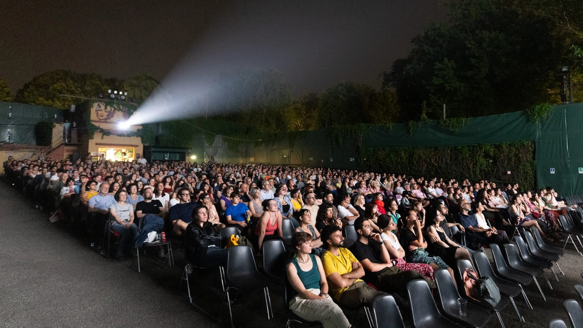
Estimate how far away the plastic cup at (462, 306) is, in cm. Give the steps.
Endpoints: (461, 297), (463, 316)
Physical size ≈ 15.6 cm
Size in pixels = √((463 - 461)² + (316 - 297)²) = 19 px
Focal length ≈ 320 px
Distance from the camera = focal length × physical size / size in pixels = 320 × 15.6 / 19 = 262.7 cm
